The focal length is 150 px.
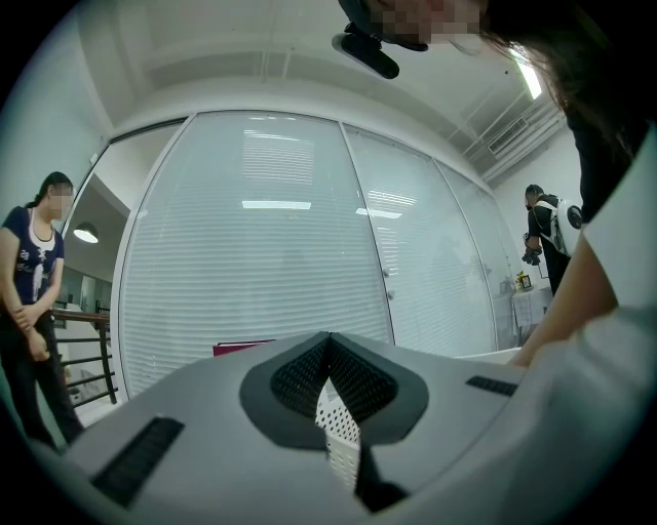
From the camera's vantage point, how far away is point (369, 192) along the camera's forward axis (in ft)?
2.636

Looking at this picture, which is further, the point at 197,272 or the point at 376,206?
the point at 376,206

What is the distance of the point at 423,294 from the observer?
0.691 meters

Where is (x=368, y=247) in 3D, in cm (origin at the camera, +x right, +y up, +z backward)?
(17.8, 5.4, -67.9)

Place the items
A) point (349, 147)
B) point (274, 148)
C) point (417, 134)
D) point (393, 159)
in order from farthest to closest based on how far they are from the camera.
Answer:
1. point (417, 134)
2. point (393, 159)
3. point (349, 147)
4. point (274, 148)

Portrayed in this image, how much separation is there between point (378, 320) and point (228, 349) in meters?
0.531

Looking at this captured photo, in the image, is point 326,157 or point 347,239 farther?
point 326,157

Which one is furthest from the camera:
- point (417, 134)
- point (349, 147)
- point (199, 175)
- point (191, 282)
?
point (417, 134)

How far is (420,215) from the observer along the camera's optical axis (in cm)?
88.9

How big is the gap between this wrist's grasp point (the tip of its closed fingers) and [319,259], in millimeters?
494

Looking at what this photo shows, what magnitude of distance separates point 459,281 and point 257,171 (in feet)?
4.365

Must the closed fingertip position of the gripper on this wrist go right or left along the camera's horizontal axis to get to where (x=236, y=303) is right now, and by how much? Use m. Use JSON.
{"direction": "left", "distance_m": 0.322}

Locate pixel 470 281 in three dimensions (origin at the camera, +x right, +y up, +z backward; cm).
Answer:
(102.0, -15.8, -87.4)

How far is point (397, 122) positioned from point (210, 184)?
85.47 inches

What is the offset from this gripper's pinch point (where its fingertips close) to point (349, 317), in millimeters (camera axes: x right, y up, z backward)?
(72, -166, -452)

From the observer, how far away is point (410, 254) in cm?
74.5

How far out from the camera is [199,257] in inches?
18.67

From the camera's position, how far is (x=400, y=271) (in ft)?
2.268

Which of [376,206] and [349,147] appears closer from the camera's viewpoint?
[376,206]

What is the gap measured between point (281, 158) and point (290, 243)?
1.631 feet

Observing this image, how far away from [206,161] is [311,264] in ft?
2.475

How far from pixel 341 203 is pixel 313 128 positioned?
67.7 cm

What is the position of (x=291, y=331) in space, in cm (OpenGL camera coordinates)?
(-13.0, -25.2, -50.2)

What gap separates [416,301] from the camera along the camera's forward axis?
0.664m

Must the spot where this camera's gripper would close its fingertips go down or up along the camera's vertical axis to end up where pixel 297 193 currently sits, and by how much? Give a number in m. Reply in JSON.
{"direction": "up", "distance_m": 0.357}

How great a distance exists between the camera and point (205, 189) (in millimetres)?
548

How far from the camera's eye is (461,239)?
0.991 meters
